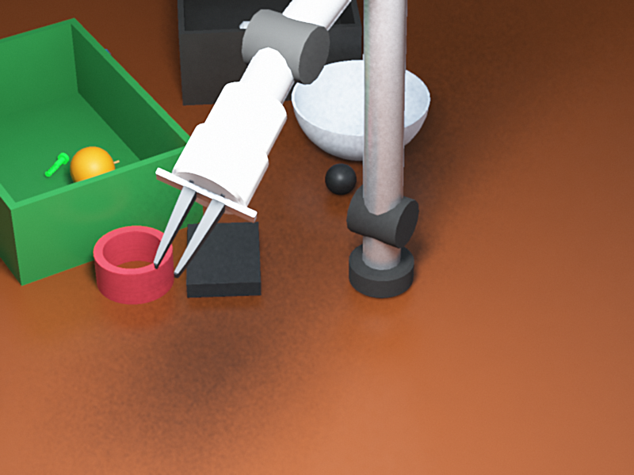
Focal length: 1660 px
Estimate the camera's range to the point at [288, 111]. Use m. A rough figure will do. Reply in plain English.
The point at [288, 111] appears at a camera distance of 2.4 m.

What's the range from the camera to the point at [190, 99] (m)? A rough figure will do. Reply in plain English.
The distance between the camera and the point at [190, 99] comes out to 2.4 m.

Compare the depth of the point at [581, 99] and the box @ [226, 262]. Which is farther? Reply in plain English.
Of the two, the point at [581, 99] and the box @ [226, 262], the farther is the point at [581, 99].

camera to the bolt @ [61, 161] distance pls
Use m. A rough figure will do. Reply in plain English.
From where the picture was taken, the bolt @ [61, 161] is about 2.3 m away.

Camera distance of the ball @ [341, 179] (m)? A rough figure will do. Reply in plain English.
The ball @ [341, 179] has a depth from the camera of 2.2 m.

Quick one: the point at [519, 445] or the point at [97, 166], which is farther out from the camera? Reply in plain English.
In terms of distance to the camera, between the point at [97, 166] and the point at [519, 445] the larger belongs to the point at [97, 166].

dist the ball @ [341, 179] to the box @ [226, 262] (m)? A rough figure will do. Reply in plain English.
Measured in 3D, the distance from the ball @ [341, 179] to the box @ [226, 262] is 0.2 m.

